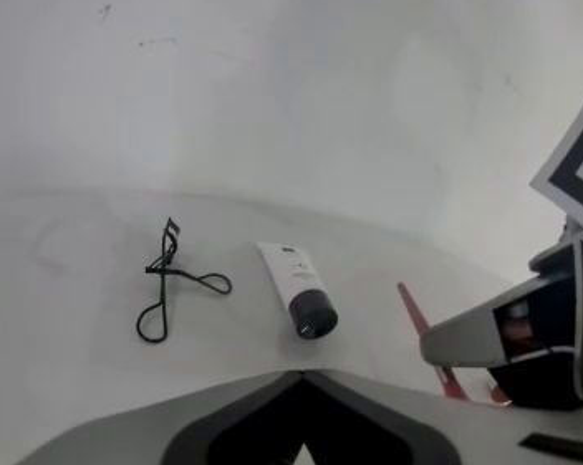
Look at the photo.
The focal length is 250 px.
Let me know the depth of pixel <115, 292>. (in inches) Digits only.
6.1
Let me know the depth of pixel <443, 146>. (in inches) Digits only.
13.7
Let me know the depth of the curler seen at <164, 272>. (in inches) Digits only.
7.2
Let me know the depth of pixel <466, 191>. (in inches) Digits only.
15.6
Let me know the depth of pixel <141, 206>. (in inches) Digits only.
10.2
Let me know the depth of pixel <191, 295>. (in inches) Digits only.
7.0
